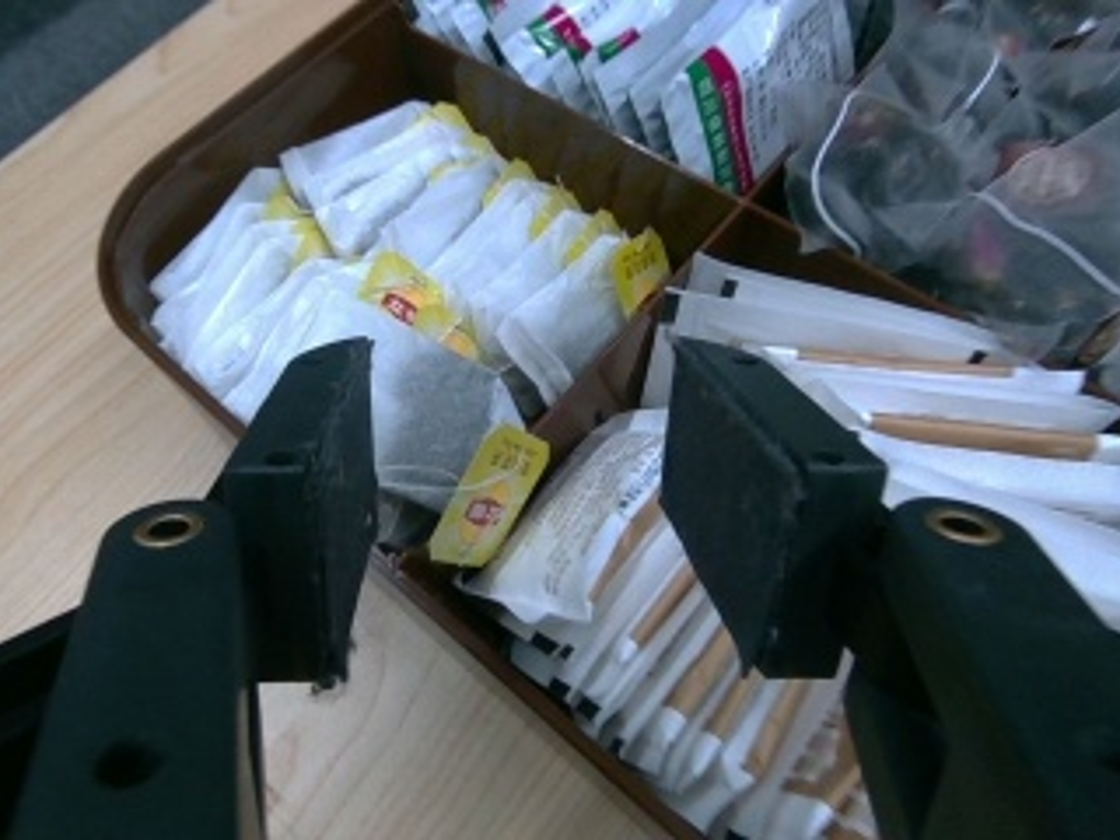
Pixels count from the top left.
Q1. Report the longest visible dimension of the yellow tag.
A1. 33 mm

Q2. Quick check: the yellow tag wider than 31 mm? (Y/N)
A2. N

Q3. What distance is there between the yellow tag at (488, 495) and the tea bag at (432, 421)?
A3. 24 mm

